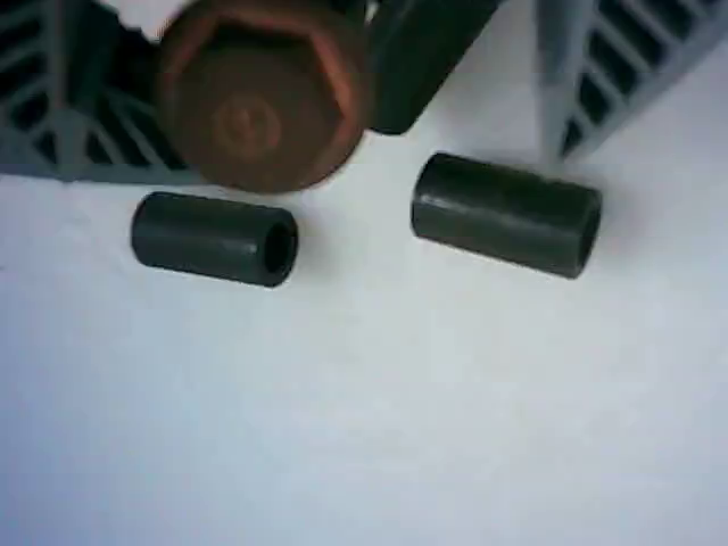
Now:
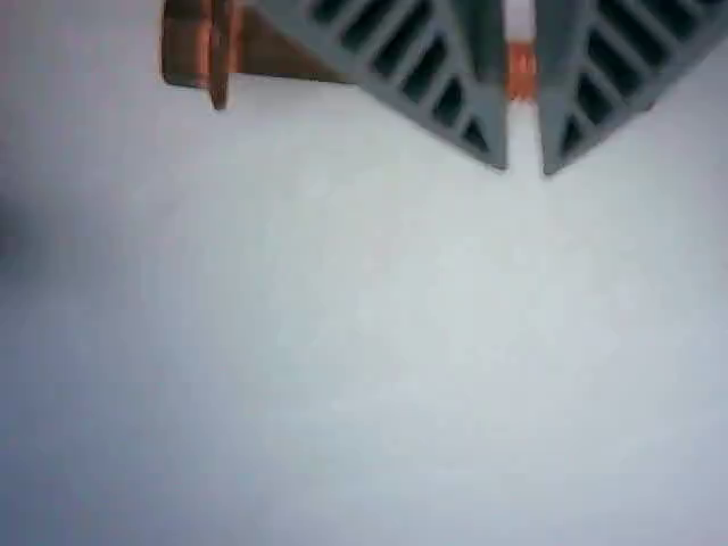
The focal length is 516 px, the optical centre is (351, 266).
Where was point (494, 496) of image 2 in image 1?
[196, 461]
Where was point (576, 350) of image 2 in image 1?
[291, 337]
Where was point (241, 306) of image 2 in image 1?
out of view
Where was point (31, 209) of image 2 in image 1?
out of view
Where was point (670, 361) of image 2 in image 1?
[362, 351]
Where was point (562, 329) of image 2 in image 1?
[284, 318]
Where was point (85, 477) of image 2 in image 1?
out of view
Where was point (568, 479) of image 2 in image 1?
[264, 445]
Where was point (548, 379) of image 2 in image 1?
[264, 360]
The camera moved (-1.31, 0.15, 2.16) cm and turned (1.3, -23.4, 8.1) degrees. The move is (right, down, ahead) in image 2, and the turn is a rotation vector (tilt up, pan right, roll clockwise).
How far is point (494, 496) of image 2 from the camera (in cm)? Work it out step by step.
In image 1: (196, 461)
Lens distortion: small
With the camera's turn undone = (196, 461) rotated by (-1.3, 23.4, -8.1) degrees = (440, 474)
Disparity in x = 440 - 494 = -54 px
Pixels from centre = 440 - 351 = 89 px
Depth = (focal length * move right - pixels from centre * move ahead) / disparity = (516 * (-1.31) - 89 * 2.16) / (-54) = (-675.96 - 192.24) / (-54) = -868.2 / (-54) = 16.1 cm
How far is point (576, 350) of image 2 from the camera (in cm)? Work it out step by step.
In image 1: (291, 337)
Lens distortion: small
With the camera's turn undone = (291, 337) rotated by (-1.3, 23.4, -8.1) degrees = (518, 345)
Disparity in x = 518 - 576 = -58 px
Pixels from centre = 518 - 351 = 167 px
Depth = (focal length * move right - pixels from centre * move ahead) / disparity = (516 * (-1.31) - 167 * 2.16) / (-58) = (-675.96 - 360.72) / (-58) = -1036.68 / (-58) = 17.9 cm
